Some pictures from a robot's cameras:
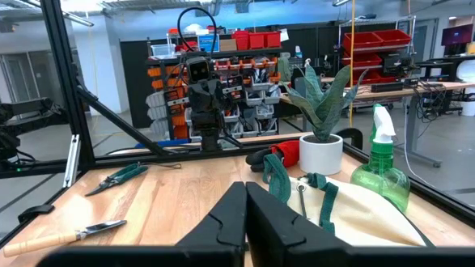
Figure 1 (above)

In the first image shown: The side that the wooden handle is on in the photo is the left.
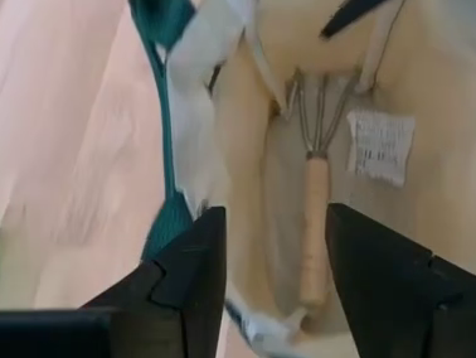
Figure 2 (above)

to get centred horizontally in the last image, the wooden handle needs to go left.
